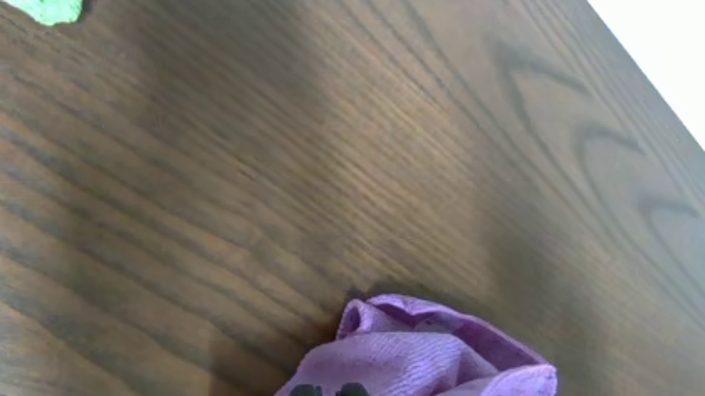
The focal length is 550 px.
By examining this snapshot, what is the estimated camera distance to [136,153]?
0.657ft

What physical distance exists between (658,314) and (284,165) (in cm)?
37.4

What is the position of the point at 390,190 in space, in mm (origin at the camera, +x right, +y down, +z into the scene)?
(19, -4, 279)

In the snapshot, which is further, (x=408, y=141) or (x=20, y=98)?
(x=408, y=141)

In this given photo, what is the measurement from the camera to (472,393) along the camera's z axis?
21.1 cm

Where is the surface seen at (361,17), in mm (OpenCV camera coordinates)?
(4, -89, 274)

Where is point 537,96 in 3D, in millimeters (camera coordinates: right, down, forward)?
(120, -66, 365)

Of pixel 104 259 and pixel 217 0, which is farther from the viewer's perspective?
pixel 217 0

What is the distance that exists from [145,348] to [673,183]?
0.464m

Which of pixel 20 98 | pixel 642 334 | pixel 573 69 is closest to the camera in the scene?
pixel 20 98

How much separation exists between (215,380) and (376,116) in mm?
146

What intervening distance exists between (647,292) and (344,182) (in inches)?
12.37

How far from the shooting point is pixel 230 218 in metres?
0.223

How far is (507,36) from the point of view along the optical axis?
34.9cm

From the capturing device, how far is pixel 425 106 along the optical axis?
29.9 centimetres

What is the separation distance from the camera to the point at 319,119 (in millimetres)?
254

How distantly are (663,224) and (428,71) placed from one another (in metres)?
0.293

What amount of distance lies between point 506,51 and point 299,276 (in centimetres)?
20.2

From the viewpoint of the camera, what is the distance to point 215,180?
21.9cm

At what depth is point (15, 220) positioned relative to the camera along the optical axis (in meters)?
0.174

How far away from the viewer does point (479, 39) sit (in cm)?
33.1

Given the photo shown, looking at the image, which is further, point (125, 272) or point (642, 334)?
point (642, 334)

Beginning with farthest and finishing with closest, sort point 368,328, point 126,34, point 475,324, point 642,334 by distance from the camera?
point 642,334
point 475,324
point 368,328
point 126,34
